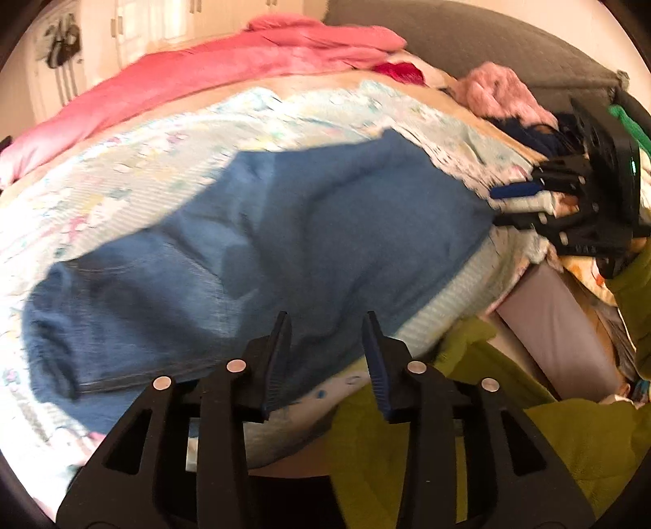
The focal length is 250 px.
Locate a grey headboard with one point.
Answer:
(487,36)

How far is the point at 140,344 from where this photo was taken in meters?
0.116

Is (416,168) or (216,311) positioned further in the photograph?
(416,168)

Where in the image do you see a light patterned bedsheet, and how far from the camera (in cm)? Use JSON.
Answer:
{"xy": [134, 170], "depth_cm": 27.3}

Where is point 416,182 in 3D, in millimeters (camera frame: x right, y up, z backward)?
(101, 85, -257)

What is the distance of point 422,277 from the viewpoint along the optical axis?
0.187 m

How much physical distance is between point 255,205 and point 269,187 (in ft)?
0.090

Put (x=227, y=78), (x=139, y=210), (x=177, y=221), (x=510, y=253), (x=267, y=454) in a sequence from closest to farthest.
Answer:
1. (x=267, y=454)
2. (x=177, y=221)
3. (x=139, y=210)
4. (x=510, y=253)
5. (x=227, y=78)

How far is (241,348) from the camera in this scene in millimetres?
140

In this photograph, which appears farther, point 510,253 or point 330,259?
point 510,253

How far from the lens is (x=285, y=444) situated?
14.8cm

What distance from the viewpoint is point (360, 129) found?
14.75 inches

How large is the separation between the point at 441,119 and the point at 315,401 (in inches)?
24.04

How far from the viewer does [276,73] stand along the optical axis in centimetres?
69.1

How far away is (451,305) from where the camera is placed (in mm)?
201

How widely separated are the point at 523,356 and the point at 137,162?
0.992m

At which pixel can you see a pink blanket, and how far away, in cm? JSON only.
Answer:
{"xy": [228, 60], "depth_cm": 57.8}

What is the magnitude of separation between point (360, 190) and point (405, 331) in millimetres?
136

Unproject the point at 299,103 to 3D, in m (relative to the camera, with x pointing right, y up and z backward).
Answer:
(-0.052, 0.318, -0.440)

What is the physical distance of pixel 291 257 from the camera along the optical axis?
0.184 meters
